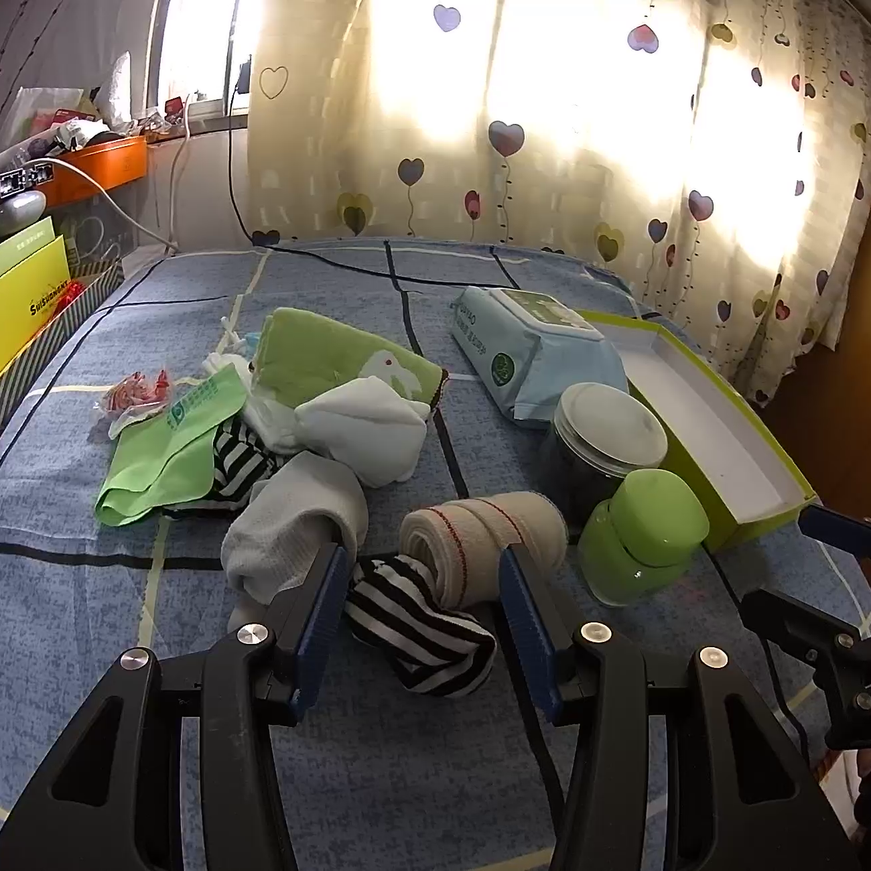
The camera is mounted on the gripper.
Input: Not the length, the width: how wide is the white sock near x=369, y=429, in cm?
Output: Roughly 5.7 centimeters
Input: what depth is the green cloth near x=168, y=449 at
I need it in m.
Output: Roughly 0.211 meters
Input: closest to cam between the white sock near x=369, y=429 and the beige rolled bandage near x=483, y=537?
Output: The beige rolled bandage
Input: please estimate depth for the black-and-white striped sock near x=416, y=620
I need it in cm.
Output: Roughly 14.1 centimeters
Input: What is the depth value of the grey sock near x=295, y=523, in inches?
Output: Roughly 5.9 inches
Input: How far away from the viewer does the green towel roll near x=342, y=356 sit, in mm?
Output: Roughly 230 millimeters
